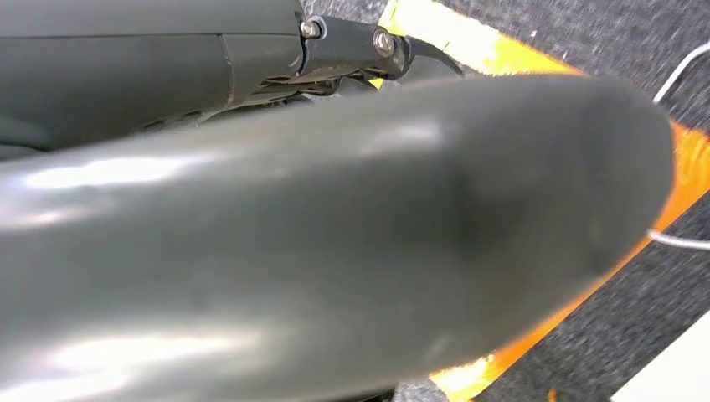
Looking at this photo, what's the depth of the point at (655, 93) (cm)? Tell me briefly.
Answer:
It's about 11.7 cm away.
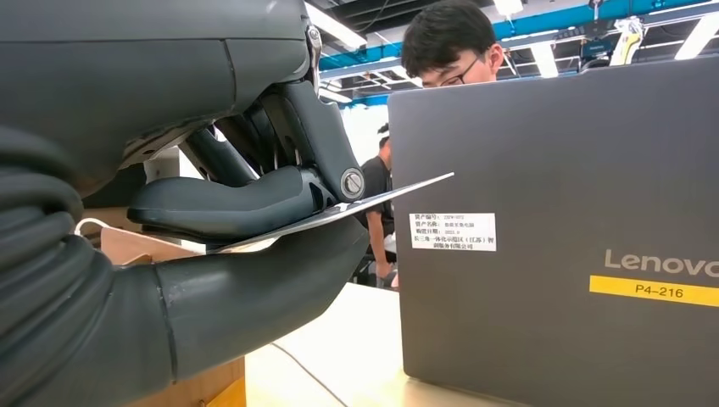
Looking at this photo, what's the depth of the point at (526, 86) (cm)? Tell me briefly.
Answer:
It's about 19.5 cm away.
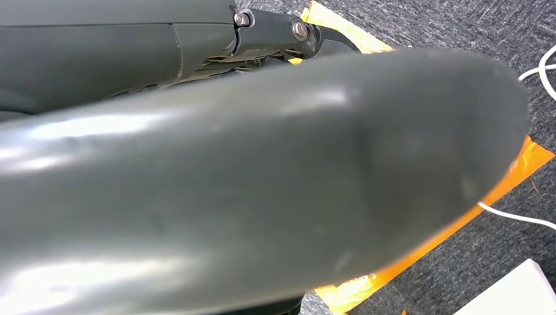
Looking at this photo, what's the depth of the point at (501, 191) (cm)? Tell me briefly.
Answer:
It's about 12.5 cm away.
